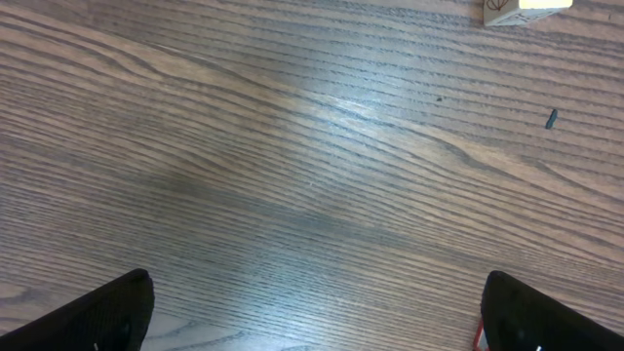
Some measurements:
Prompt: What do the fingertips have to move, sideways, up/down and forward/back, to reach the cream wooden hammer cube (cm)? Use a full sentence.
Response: Reaching the cream wooden hammer cube means the fingers travel 11.4cm to the right, 7.6cm up and 12.3cm forward.

